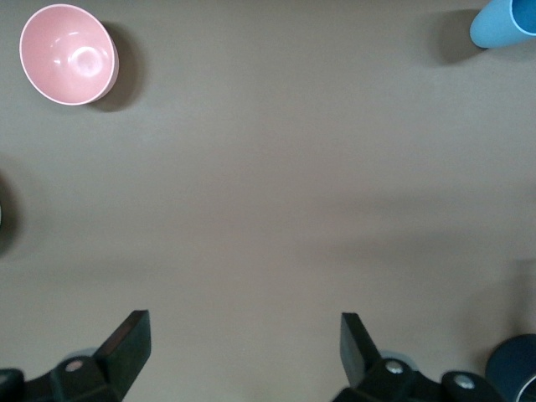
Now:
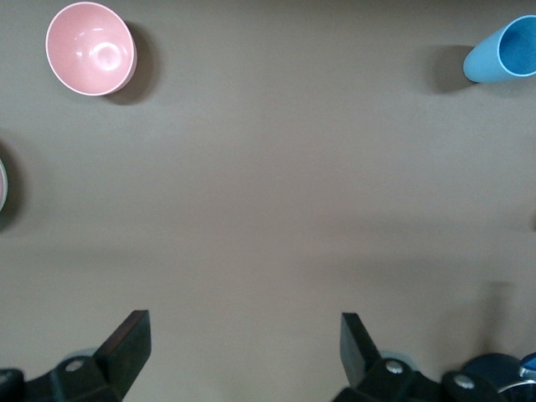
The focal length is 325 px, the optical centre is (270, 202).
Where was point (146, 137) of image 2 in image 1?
[138, 143]
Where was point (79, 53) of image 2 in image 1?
[57, 61]
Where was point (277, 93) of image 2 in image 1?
[272, 82]
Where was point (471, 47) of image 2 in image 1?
[478, 10]
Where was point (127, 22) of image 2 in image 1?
[105, 22]
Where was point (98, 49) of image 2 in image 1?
[77, 55]
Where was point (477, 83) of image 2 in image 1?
[487, 49]
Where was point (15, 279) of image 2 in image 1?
[20, 303]
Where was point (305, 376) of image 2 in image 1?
[328, 374]
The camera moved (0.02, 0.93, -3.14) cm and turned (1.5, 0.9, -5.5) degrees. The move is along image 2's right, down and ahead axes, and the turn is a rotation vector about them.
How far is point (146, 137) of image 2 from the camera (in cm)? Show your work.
Same point in image 1: (138, 143)
Lens distortion: small
With the camera's turn undone = (138, 143) rotated by (-1.5, -0.9, 5.5) degrees = (139, 139)
Disparity in x = 139 − 146 = -7 px, too small to triangulate
Depth ≈ 56.5 cm
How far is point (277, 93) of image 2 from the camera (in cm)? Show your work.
Same point in image 1: (272, 82)
Lens distortion: small
With the camera's turn undone = (272, 82) rotated by (-1.5, -0.9, 5.5) degrees = (278, 92)
Disparity in x = 278 − 277 = 1 px, too small to triangulate
Depth ≈ 54.9 cm
